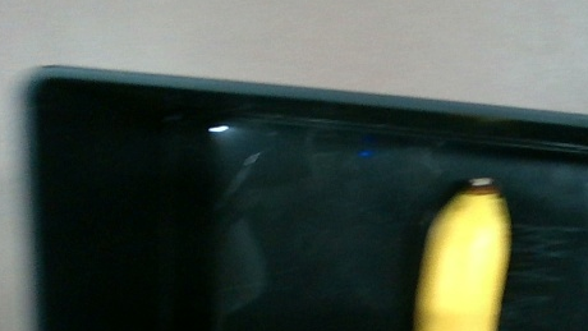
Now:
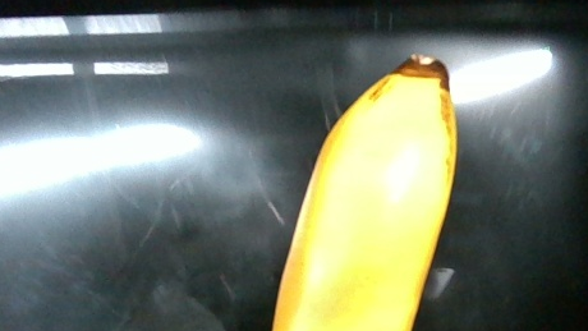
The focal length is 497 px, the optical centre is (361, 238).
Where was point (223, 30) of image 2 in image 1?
[484, 146]
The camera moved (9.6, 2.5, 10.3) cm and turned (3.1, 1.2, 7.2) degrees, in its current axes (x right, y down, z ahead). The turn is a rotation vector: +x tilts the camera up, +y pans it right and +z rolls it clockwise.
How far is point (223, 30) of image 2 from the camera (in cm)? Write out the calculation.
Same point in image 1: (484, 146)
Lens distortion: small
Without the rotation = (484, 146) rotated by (-3.1, -1.2, -7.2) degrees = (461, 160)
Parallax in x = 461 - 223 = 238 px
Pixels from centre = 461 - 361 = 100 px
Depth = (focal length · move right - pixels from centre · move ahead) / parallax = (497 · 9.6 - 100 · 10.3) / 238 = (4771.2 - 1030) / 238 = 3741.2 / 238 = 15.7 cm
